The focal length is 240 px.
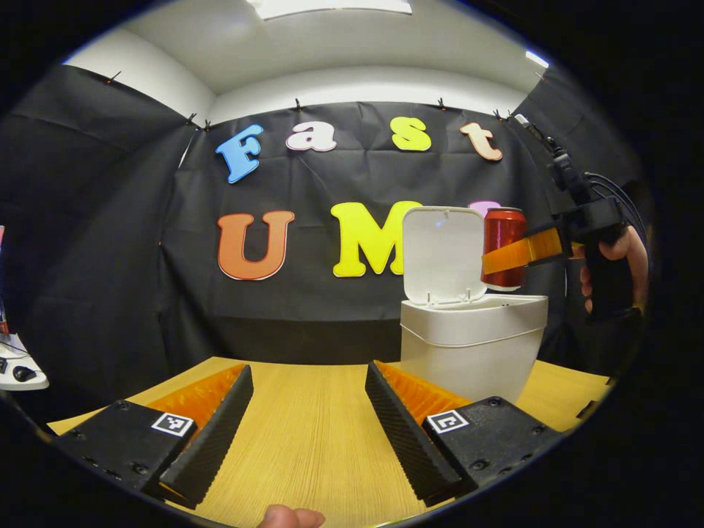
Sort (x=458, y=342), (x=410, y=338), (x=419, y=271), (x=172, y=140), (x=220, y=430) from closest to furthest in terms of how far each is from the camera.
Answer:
(x=220, y=430) < (x=458, y=342) < (x=410, y=338) < (x=419, y=271) < (x=172, y=140)

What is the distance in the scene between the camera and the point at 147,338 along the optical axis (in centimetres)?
55.2

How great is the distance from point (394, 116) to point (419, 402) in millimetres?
1177

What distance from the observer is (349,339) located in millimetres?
714

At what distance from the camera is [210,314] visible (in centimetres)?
70.2

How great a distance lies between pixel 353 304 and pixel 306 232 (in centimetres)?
32.0

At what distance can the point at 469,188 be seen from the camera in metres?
0.860

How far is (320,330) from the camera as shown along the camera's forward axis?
71.4 centimetres

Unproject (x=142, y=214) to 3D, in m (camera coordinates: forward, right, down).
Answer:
(0.586, -0.753, -0.221)

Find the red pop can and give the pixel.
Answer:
(504, 227)

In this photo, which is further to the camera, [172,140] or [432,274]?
[172,140]

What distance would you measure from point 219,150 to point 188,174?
194 mm

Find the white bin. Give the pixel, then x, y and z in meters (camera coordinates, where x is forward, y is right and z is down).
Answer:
(468, 345), at (0.229, 0.137, 0.102)

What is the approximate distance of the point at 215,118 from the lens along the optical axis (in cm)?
87.3

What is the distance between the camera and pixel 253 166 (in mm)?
825

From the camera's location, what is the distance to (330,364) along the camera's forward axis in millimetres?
707

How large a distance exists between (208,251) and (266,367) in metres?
0.514

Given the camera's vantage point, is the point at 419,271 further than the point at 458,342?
Yes

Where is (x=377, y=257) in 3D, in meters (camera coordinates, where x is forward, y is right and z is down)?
(0.792, 0.087, -0.027)

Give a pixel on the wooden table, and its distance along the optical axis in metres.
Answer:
(307, 411), 0.393 metres
